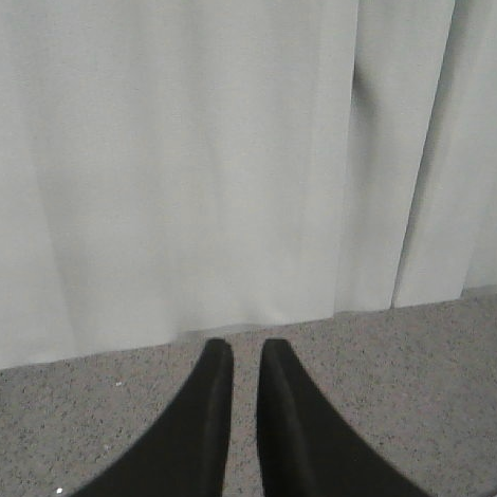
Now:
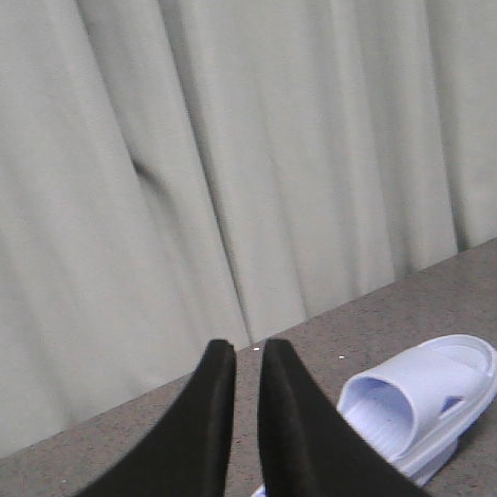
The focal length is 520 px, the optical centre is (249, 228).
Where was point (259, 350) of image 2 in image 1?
[401, 319]
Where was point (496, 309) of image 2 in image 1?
out of view
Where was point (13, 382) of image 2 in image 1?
[134, 283]
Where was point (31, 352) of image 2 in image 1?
[161, 256]
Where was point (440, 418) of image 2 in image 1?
out of view
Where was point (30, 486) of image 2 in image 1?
[132, 406]
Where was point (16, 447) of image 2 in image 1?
[118, 346]
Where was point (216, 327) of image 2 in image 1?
[363, 280]
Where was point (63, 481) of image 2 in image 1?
hidden
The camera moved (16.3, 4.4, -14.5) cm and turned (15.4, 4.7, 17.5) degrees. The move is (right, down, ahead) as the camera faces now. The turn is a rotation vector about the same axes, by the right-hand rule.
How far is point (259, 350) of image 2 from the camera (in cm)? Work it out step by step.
Match in image 1: (401, 319)
Lens distortion: small
Without the rotation = (401, 319) rotated by (-15.4, -4.7, -17.5) degrees = (409, 419)
Shift in x = 409 − 259 = 150 px
Pixels from centre = 409 − 249 = 160 px
Depth = (focal length × move right − pixels from centre × move ahead) ÷ shift = (520 × 16.3 − 160 × (-14.5)) ÷ 150 = (8476 − (-2320)) ÷ 150 = 10796 ÷ 150 = 72.0 cm
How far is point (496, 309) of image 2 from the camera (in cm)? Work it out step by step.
Match in image 1: out of view, so can't triangulate
Depth ≈ 71.3 cm
